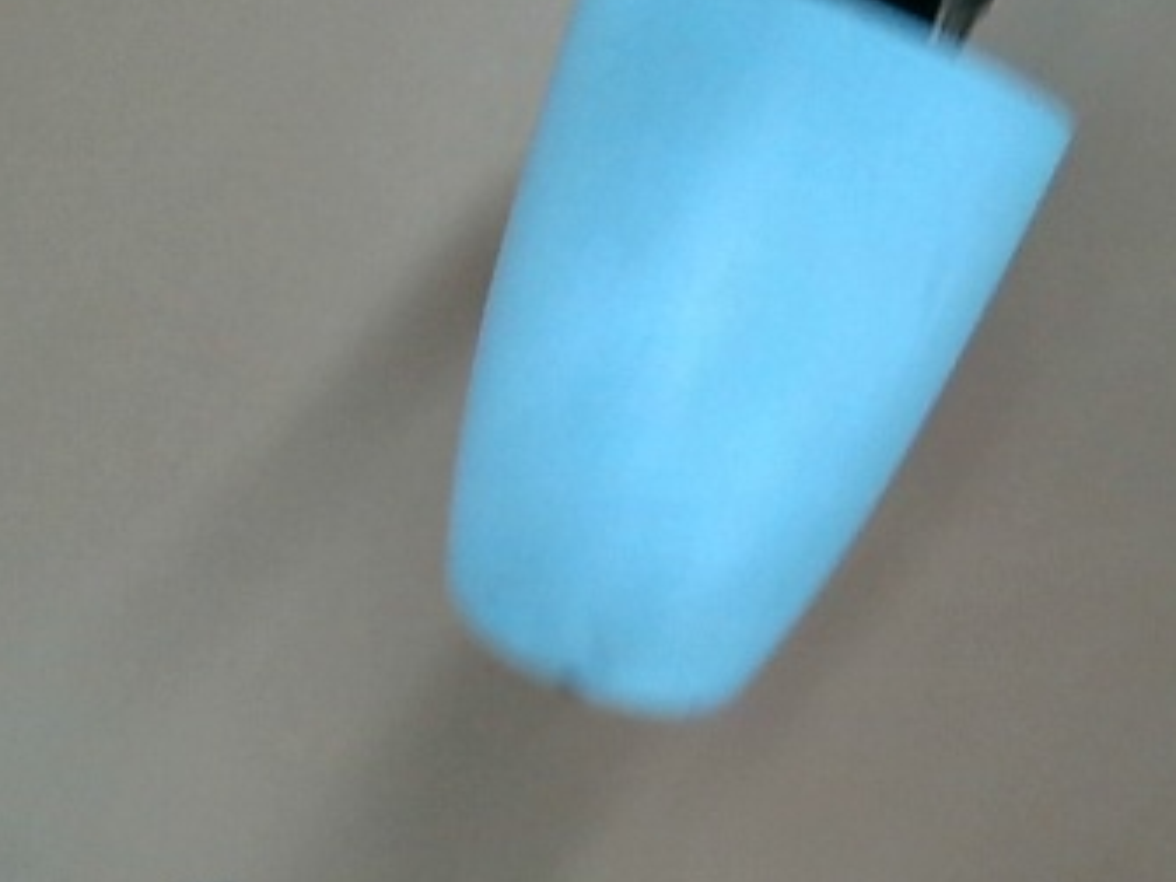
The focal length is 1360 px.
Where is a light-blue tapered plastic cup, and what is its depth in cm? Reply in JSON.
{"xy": [775, 201], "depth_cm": 18.0}
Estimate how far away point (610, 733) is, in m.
0.558
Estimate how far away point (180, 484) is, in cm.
53.1
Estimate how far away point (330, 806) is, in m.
0.535
